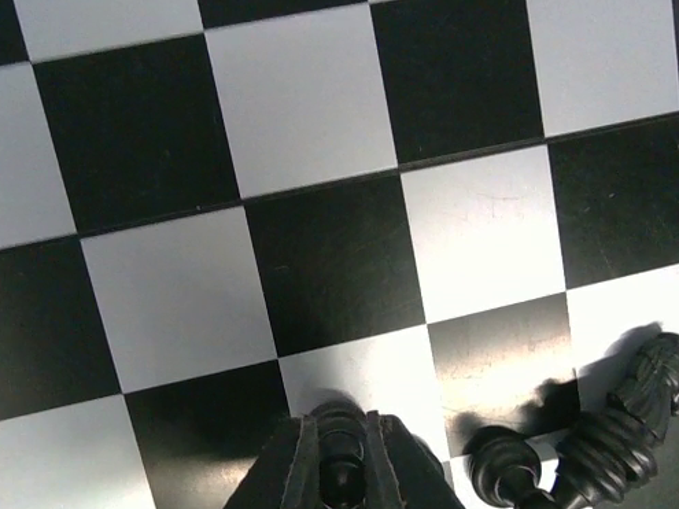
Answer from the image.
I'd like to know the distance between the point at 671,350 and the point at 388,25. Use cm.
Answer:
Approx. 9.1 cm.
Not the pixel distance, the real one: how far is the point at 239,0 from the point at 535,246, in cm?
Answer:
Approx. 7.7 cm.
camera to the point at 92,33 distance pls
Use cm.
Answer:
Approx. 9.7 cm.
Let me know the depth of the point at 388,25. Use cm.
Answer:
Approx. 10.3 cm.
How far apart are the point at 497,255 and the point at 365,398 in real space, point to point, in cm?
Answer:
Approx. 4.1 cm.
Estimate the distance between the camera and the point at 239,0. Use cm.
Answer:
Approx. 9.9 cm.
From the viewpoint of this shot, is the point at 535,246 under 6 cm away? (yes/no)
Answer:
No.
